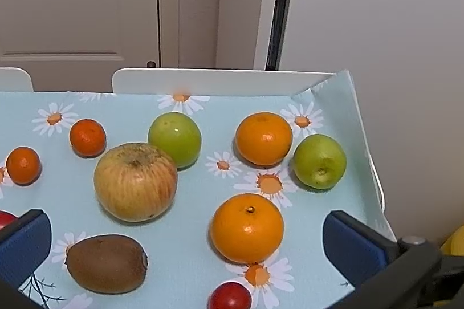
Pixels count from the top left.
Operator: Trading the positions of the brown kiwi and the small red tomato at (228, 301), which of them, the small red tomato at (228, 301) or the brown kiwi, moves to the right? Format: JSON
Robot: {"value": "the brown kiwi"}
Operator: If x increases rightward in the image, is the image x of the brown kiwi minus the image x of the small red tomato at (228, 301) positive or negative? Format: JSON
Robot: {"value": "negative"}
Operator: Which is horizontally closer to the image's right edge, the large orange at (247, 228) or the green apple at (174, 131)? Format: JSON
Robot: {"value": "the large orange"}
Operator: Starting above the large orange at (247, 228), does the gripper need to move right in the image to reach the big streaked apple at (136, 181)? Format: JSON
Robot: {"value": "no"}
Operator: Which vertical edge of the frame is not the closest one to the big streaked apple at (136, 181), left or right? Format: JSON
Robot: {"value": "right"}
